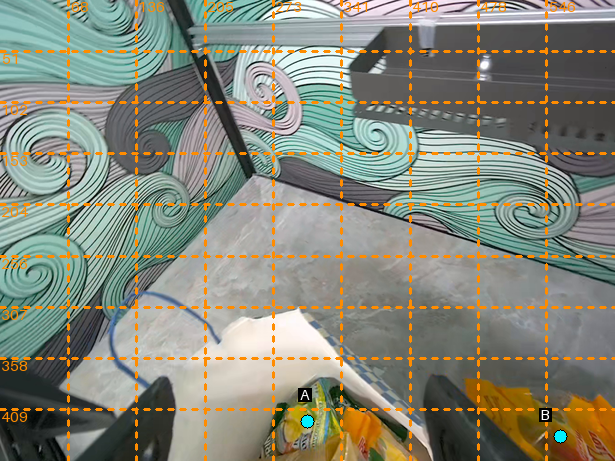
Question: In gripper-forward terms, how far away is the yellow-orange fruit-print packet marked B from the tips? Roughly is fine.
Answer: In the gripper's forward direction, the gap from the tips to the yellow-orange fruit-print packet marked B measures 145 mm.

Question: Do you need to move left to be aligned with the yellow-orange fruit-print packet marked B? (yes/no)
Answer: no

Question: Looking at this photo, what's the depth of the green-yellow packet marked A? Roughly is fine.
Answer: The camera sees the green-yellow packet marked A at a depth of 408 mm.

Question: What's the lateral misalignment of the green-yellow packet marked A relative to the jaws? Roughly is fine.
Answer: With respect to the gripper tips, the lateral displacement of the green-yellow packet marked A is 15 mm right.

